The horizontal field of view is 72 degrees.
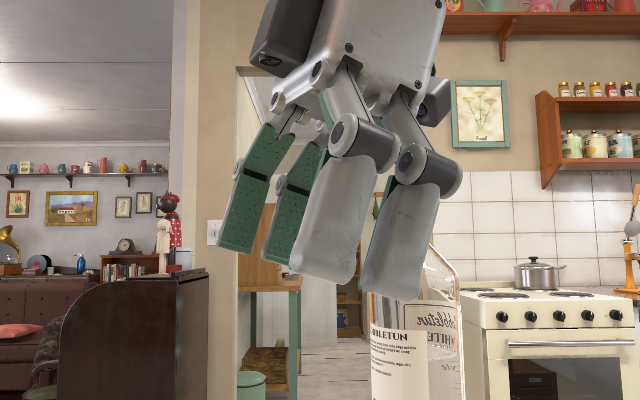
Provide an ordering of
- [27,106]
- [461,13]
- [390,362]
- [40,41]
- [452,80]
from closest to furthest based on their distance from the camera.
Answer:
1. [390,362]
2. [461,13]
3. [452,80]
4. [40,41]
5. [27,106]

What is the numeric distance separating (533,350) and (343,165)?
1.707m

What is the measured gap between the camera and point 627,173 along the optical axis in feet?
7.502

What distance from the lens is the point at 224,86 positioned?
230.2 centimetres

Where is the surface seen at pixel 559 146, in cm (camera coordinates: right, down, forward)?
(114.3, -25.5, 210.9)

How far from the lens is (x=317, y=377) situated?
12.810ft

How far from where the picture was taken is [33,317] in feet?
13.320

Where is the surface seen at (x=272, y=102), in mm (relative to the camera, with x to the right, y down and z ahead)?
(-27, -54, 247)

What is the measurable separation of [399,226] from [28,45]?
4067mm

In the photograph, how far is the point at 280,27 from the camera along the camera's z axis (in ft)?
0.664

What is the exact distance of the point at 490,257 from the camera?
2.220 m

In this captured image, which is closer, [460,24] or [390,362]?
[390,362]

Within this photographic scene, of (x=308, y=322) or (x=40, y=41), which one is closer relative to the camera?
(x=40, y=41)

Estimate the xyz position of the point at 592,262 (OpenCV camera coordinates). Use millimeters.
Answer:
(1374, 315, 2228)

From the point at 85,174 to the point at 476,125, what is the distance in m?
5.413

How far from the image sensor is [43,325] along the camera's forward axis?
4.054m

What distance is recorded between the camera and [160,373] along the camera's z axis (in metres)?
1.594

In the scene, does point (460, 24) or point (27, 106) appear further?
point (27, 106)

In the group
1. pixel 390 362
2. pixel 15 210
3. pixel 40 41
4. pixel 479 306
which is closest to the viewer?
pixel 390 362

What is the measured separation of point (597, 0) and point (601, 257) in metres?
1.304

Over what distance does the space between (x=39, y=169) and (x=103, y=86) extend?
2615mm

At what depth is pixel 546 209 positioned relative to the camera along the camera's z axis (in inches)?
88.78

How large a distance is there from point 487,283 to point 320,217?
2.219 meters
